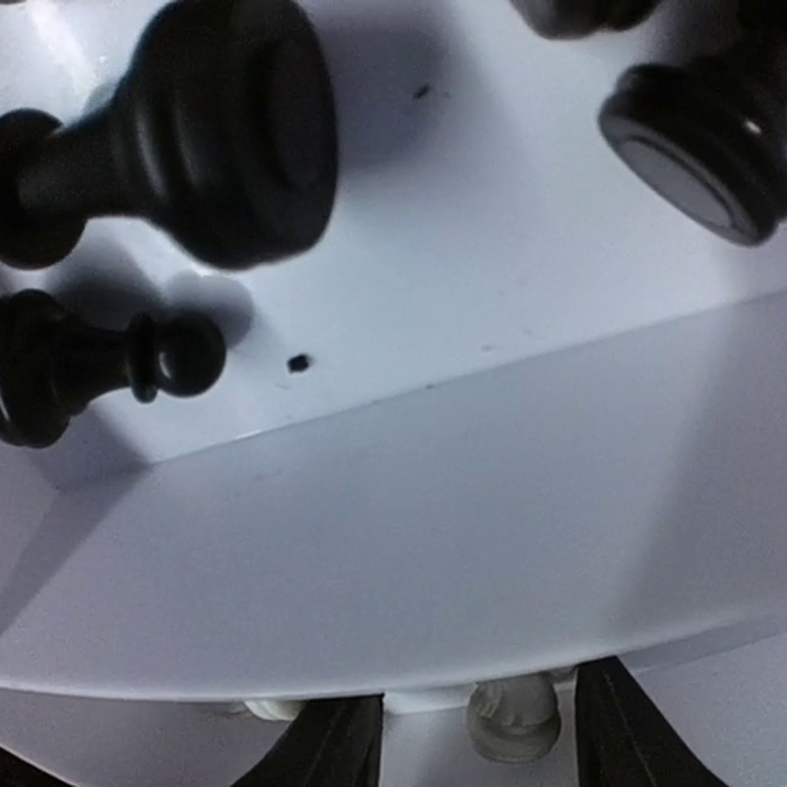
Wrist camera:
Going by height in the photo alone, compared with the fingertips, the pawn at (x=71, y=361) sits higher.
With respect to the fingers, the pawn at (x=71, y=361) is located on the left.
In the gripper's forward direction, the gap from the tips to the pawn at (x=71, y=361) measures 1 inch.
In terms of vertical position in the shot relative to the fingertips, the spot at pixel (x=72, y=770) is further down.
